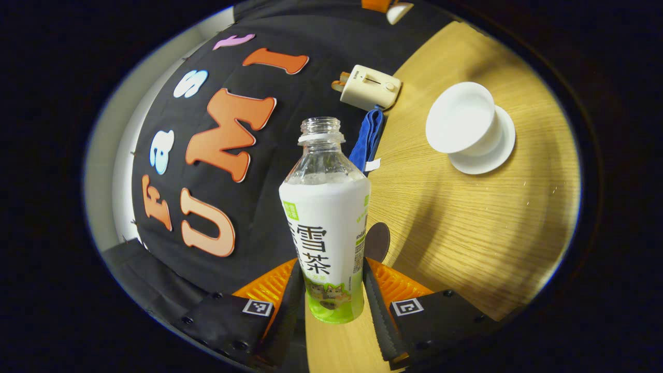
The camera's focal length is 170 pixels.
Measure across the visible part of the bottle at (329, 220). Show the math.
True size ≈ 4.7 cm
Opposite edges: (286, 218), (366, 223)
Apparent size = √((366 - 286)² + (223 - 218)²) = 80 px
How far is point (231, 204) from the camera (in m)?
0.513
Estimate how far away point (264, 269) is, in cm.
55.7
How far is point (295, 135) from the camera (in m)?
0.519
